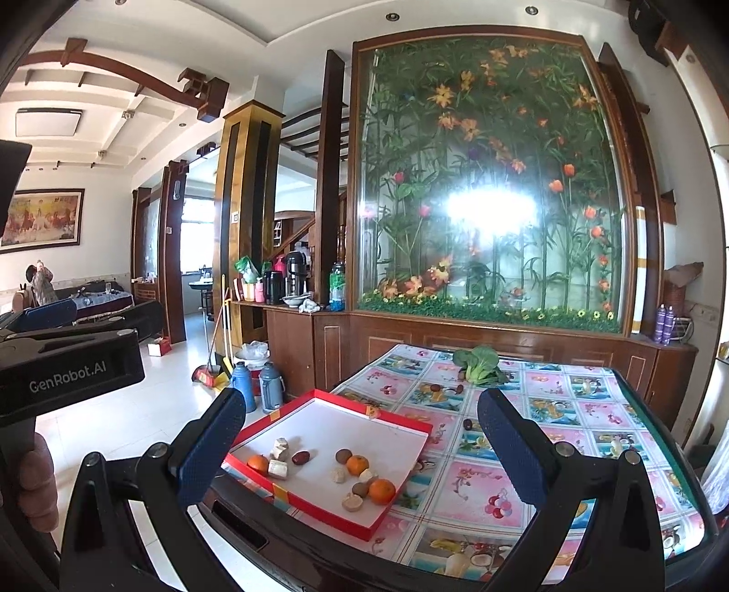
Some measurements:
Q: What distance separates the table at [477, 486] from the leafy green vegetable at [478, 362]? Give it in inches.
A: 15.6 inches
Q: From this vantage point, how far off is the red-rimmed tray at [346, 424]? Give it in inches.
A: 19.4 inches
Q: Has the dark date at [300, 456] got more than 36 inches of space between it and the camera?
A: no
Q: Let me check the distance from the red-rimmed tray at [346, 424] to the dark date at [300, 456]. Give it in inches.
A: 5.4 inches
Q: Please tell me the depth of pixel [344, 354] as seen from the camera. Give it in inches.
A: 72.6 inches
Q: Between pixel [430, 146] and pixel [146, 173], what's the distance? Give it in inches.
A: 172.2 inches
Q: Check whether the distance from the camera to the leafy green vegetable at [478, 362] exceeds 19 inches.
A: yes
